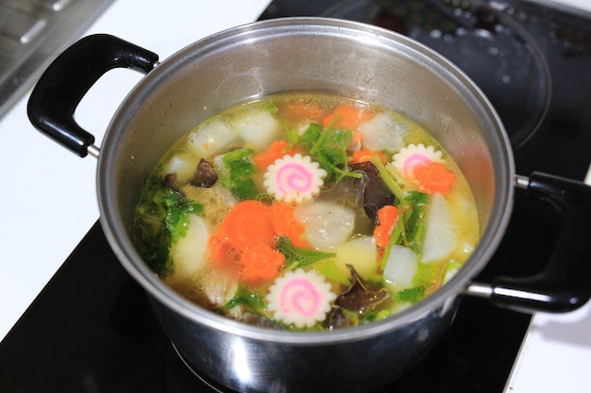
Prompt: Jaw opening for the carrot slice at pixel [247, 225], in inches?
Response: Somewhere near 1.2 in.

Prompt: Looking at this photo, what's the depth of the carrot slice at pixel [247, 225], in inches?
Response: Depth: 22.5 in.

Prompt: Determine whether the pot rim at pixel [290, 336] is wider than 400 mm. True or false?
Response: false

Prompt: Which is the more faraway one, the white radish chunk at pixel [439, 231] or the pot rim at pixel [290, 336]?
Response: It would be the white radish chunk.

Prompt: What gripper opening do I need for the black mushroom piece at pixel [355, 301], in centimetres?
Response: Looks like 2.9 cm.

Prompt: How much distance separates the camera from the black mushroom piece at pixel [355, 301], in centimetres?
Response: Roughly 53.0 cm.

